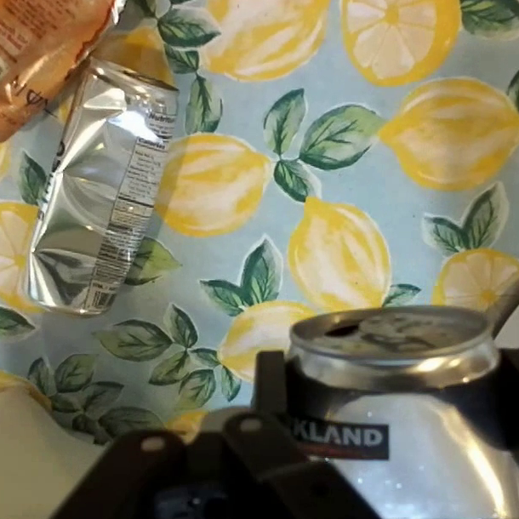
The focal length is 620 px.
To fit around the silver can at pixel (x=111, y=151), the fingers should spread 62 mm.
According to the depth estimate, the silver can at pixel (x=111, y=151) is 365 mm from the camera.
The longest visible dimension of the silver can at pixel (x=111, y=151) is 151 mm.
